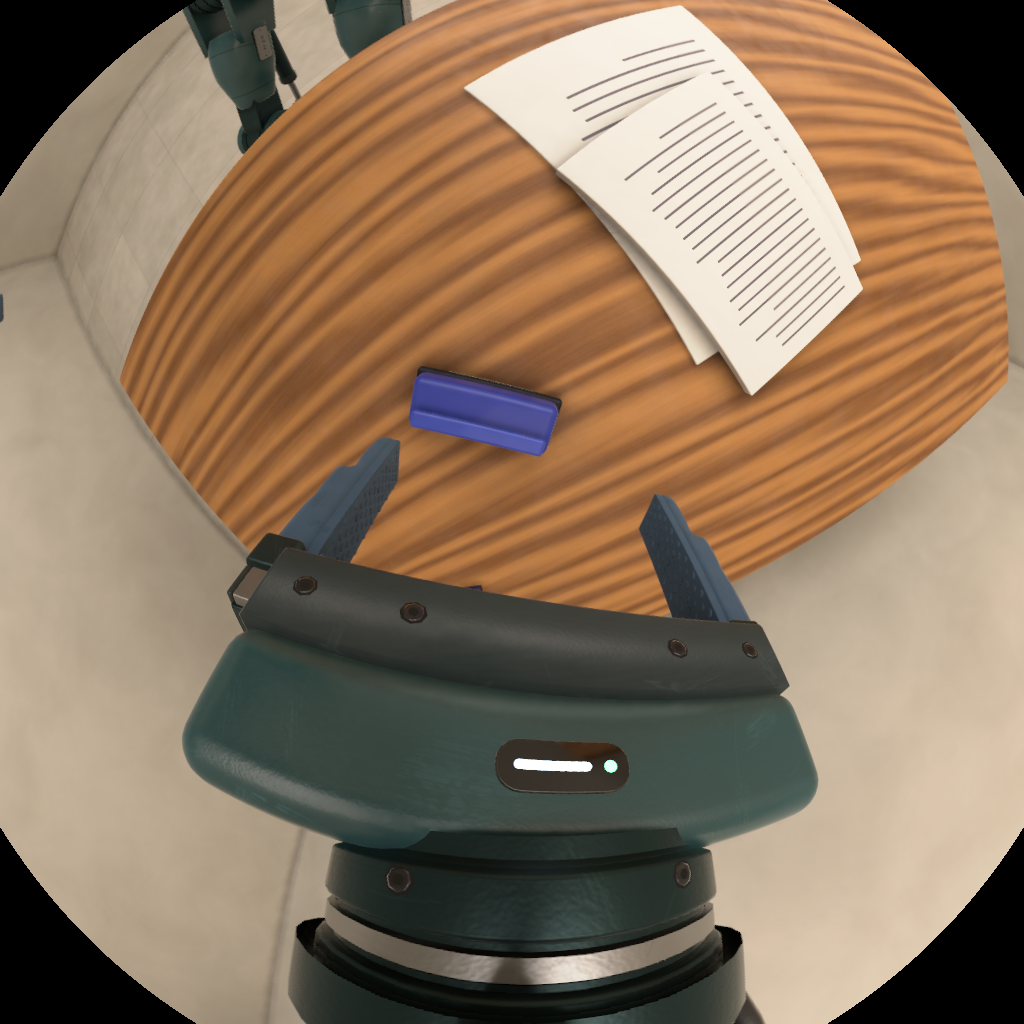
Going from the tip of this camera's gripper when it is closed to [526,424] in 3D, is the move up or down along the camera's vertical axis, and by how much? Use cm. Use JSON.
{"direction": "up", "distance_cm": 7.1}

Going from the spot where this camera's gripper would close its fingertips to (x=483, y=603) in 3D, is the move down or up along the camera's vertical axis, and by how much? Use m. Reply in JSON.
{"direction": "down", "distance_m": 0.027}

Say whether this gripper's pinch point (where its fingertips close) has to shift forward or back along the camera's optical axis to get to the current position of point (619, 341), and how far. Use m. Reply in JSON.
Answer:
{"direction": "forward", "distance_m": 0.168}

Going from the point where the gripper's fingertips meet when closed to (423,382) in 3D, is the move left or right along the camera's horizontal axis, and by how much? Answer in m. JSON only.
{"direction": "left", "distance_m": 0.088}

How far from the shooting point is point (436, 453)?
397 mm

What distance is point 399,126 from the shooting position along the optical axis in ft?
0.638

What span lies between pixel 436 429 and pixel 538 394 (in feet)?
0.348

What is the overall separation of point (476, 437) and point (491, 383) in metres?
0.059

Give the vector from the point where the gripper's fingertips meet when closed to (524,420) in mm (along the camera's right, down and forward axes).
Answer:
(5, -74, 177)

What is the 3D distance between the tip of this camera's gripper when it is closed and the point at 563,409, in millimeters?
236

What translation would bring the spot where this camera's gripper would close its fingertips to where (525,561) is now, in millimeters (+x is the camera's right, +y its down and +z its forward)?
(11, 77, 326)

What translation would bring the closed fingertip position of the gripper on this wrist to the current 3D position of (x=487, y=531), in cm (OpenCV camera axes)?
(-3.7, 3.5, 30.1)

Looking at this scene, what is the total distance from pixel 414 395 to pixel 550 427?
132 mm

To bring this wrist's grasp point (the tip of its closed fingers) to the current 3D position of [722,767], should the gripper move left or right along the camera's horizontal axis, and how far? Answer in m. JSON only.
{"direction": "right", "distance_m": 0.027}

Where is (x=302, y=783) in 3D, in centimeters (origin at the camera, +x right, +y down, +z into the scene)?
(-2.6, 3.3, 3.0)

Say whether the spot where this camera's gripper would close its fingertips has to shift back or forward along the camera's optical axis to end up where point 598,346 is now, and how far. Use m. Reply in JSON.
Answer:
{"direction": "forward", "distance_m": 0.173}

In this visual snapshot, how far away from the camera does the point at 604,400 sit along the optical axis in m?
0.355

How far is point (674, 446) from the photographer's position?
0.379 metres

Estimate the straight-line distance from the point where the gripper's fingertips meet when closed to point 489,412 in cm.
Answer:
19.4

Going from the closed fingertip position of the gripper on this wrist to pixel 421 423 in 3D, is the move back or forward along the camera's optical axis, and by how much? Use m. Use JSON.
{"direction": "forward", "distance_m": 0.173}
